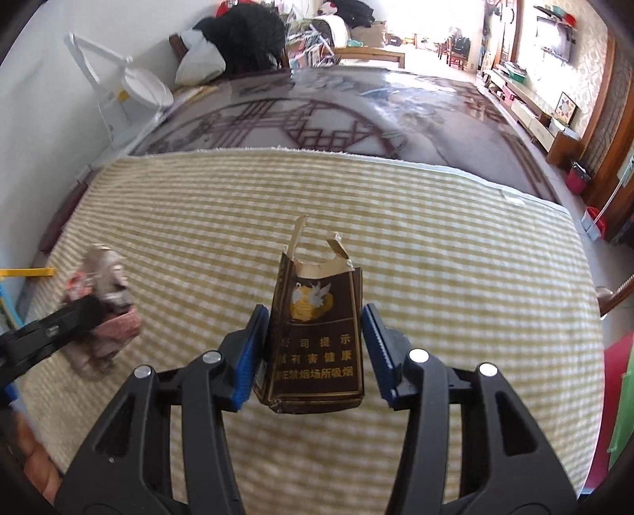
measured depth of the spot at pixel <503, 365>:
115 millimetres
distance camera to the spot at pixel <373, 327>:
97 millimetres
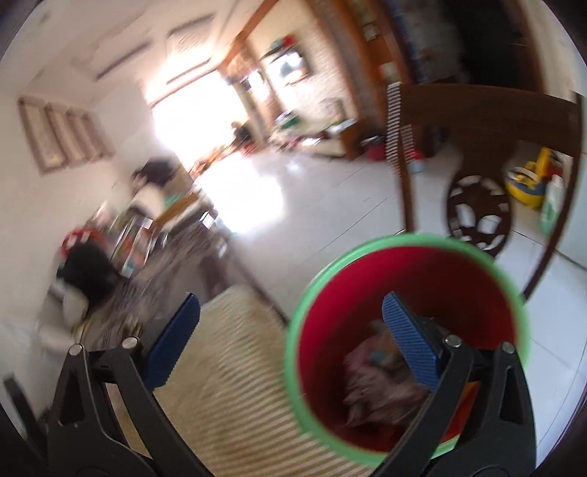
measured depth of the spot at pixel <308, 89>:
2682 millimetres
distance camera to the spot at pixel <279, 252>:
1731 millimetres
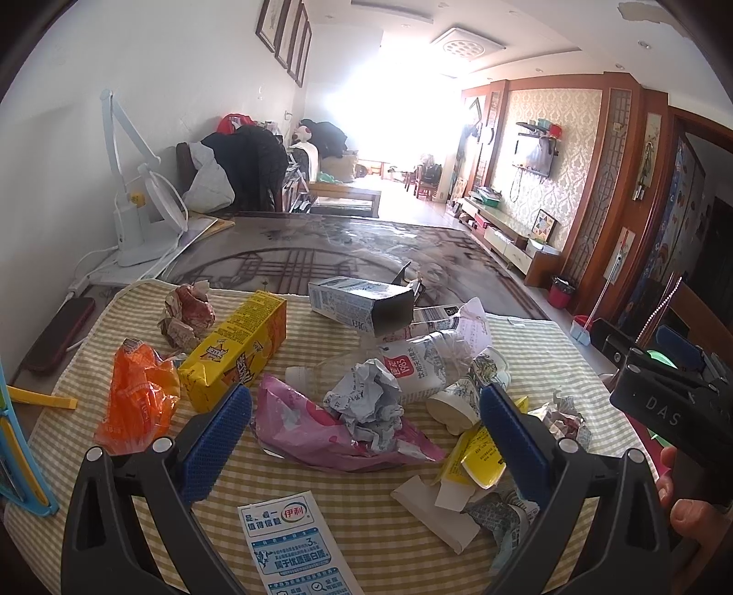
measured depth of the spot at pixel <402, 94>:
3770 millimetres
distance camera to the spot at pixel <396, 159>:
4509 millimetres
